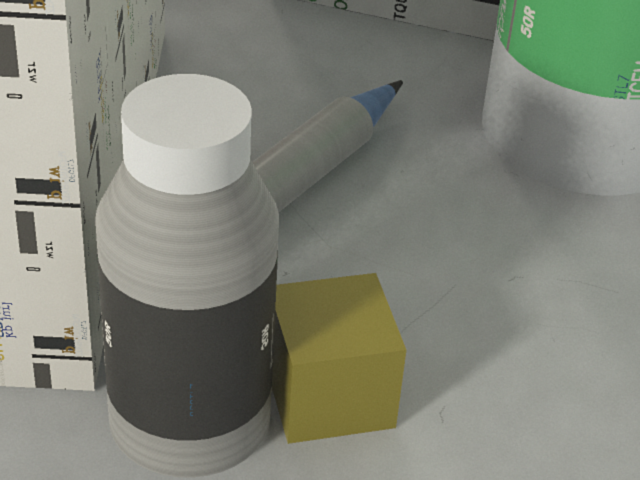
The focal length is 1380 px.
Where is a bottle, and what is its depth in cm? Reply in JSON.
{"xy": [187, 280], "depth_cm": 32.3}
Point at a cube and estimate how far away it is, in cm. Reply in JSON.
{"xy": [336, 358], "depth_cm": 36.2}
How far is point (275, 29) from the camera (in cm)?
54.1
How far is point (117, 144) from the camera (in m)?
0.411
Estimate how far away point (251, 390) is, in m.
0.359
